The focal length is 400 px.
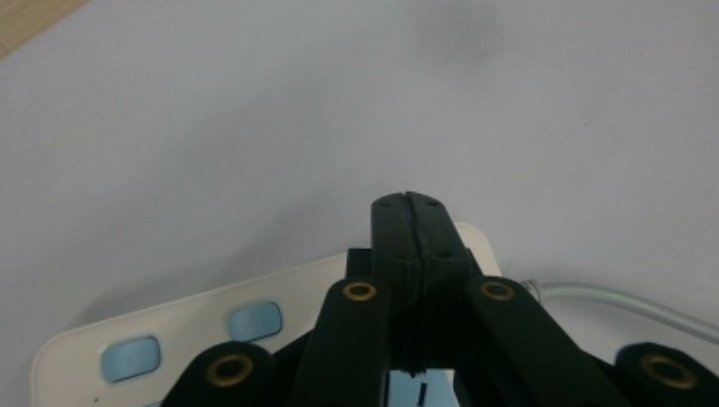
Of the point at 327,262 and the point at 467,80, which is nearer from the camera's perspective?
the point at 327,262

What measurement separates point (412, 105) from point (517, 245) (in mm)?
86

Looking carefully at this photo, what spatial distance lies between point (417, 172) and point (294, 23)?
0.352 feet

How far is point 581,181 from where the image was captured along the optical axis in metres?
0.196

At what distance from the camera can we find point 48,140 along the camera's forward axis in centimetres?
19.2

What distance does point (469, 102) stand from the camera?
0.679 feet

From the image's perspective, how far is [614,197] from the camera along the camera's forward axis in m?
0.194

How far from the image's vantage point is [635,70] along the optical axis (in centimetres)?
21.7

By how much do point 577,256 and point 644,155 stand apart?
0.226 feet

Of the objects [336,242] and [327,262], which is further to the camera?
[336,242]

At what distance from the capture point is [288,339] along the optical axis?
0.459 feet

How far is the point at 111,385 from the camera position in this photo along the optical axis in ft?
0.437

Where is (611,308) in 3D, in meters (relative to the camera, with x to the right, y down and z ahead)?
(0.113, 0.047, 0.177)

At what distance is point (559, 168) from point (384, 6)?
129 millimetres

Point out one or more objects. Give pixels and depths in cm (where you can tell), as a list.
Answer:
- cord (622, 304)
- blue buttons (253, 319): 14.0 cm

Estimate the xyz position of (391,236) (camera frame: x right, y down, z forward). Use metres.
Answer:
(0.007, 0.007, 0.089)

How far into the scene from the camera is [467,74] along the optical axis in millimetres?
212

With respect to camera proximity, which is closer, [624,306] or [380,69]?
[624,306]
